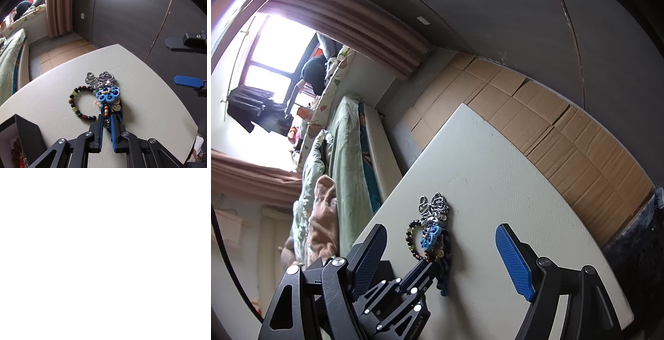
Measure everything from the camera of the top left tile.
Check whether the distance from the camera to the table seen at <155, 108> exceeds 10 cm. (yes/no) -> yes
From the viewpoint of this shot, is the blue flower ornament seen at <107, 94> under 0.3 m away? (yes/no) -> yes
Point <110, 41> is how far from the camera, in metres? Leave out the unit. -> 0.779
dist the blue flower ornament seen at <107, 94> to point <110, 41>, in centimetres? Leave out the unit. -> 77.7
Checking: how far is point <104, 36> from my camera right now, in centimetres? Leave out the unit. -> 80.2
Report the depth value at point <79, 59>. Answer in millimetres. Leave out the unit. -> 204
